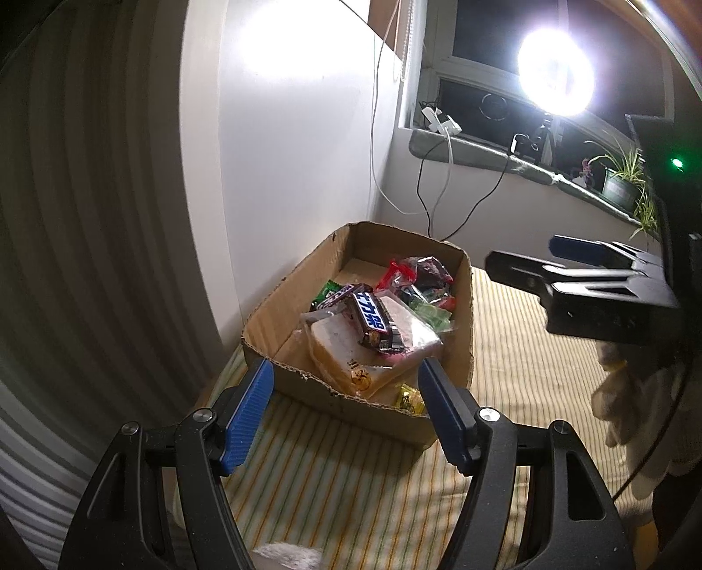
### Range to point [482, 495]? Measure in inches. Tell me briefly.
The range from the camera to point [482, 495] is 1.6 inches.

### Tell me if point [427, 146] is farther away than point [515, 351].
Yes

### Is point [363, 393] out past 3 inches from the camera?
Yes

### From where this photo was taken, how far away is point [342, 206]? Measure in inches. Tell me briefly.
The range from the camera to point [342, 206] is 18.2 inches.

### How long would a straight line from point [342, 206] to point [515, 351] be? Measure in inches. Tell me briefly.
Going straight from point [342, 206] to point [515, 351] covers 14.2 inches.

### which of point [408, 297] and point [231, 478] does the camera see from farther away
Tell me briefly.
Ranking point [408, 297] and point [231, 478] by depth, the farther comes out as point [408, 297].

